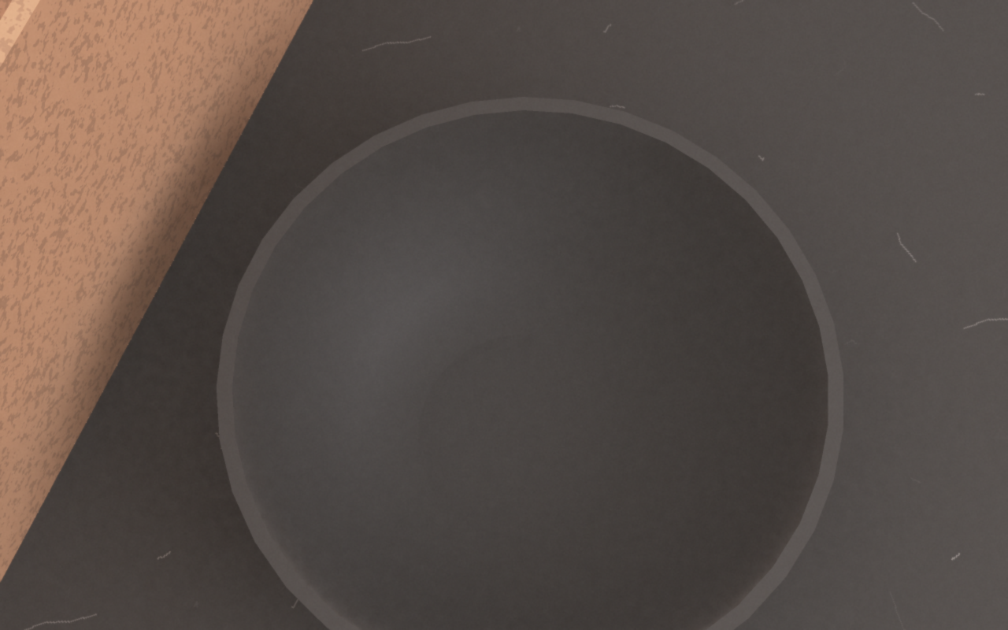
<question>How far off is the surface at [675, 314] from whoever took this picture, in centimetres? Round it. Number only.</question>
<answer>37</answer>
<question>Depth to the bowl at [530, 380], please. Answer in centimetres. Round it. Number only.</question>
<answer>37</answer>
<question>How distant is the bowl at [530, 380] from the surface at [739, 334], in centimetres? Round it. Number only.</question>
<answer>5</answer>
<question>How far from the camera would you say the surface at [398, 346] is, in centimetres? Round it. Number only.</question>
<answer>37</answer>
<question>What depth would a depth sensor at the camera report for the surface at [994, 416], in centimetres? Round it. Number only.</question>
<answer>37</answer>
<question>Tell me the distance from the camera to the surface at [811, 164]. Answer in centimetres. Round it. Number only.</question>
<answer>39</answer>
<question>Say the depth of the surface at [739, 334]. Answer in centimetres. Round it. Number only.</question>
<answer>36</answer>
